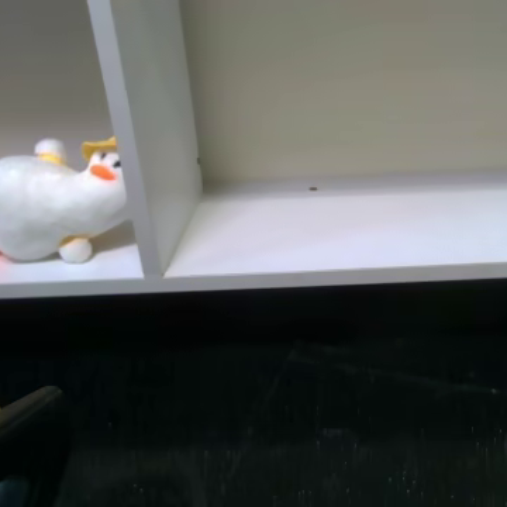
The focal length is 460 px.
Question: Give the along-axis distance from the fingertip plane to the white plush duck. (in cm)
Answer: Approximately 21.9cm.

Question: does the gripper need to shift right to line up with the white plush duck
Reply YES or NO.
Answer: NO.

